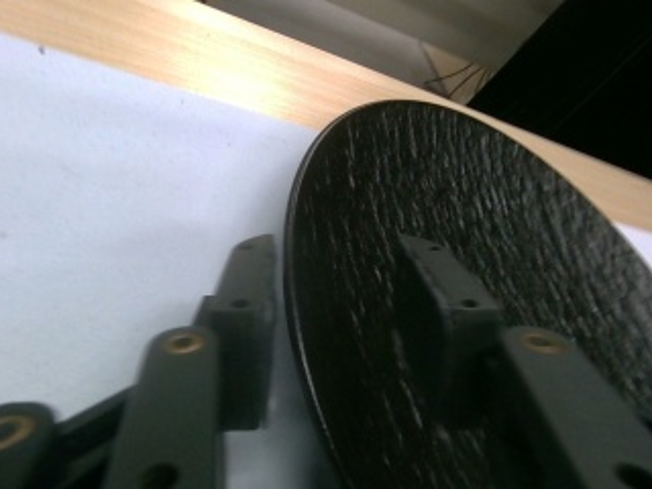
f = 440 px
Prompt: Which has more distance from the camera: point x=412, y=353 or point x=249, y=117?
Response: Point x=249, y=117 is further.

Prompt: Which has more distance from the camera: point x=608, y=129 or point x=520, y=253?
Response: Point x=608, y=129 is further.

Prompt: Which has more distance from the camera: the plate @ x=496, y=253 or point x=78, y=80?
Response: The plate @ x=496, y=253 is further.

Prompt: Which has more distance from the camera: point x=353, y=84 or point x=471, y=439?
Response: Point x=353, y=84 is further.

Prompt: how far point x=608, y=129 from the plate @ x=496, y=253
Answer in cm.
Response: Somewhere around 131 centimetres.

